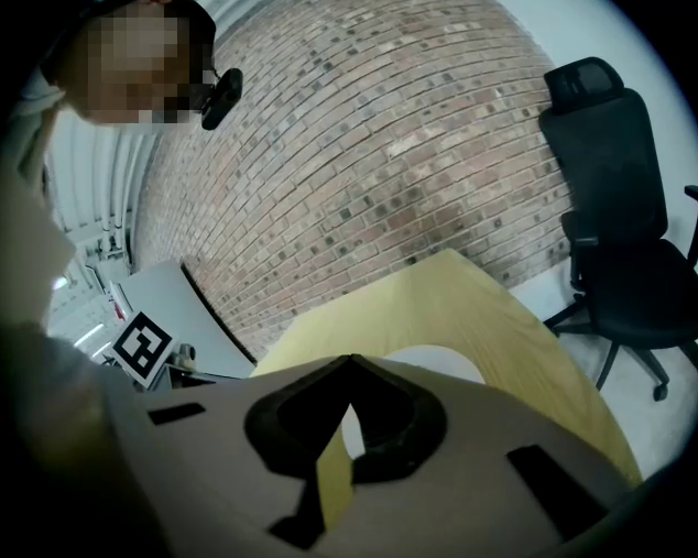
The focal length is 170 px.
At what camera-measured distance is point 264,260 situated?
32.65 inches

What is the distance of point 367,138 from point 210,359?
167.3 centimetres

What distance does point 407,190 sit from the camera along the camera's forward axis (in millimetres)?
546

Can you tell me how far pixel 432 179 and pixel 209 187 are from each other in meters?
1.141

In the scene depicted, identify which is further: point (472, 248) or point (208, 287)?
point (208, 287)

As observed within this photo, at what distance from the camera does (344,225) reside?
2.163 ft

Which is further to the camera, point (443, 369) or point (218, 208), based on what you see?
point (218, 208)

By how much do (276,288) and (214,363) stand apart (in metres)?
0.877

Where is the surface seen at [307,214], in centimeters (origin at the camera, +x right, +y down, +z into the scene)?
(-17.8, -27.9, 67.2)

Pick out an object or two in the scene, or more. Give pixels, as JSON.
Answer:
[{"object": "black office chair", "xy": [611, 205]}]

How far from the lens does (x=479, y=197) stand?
0.485 m

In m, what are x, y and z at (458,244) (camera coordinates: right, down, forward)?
(0.437, -0.133, 0.582)

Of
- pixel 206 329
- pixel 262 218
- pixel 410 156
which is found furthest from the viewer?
pixel 206 329

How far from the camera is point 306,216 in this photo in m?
0.676

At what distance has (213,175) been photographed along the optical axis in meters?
0.676

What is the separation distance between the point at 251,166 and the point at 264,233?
1.100ft

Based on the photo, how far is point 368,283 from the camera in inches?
29.46

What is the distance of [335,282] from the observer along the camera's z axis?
0.786 m
